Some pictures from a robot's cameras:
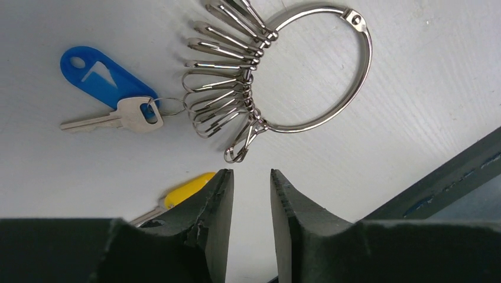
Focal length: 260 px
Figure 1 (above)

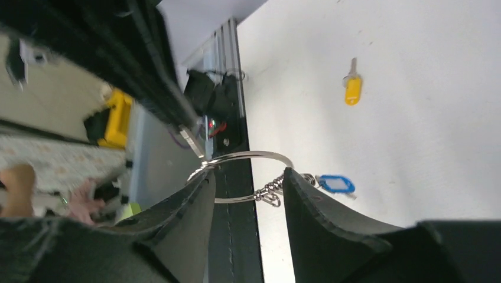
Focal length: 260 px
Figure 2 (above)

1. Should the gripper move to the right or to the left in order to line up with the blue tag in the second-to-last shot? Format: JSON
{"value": "left"}
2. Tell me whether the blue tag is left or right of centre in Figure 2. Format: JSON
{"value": "right"}
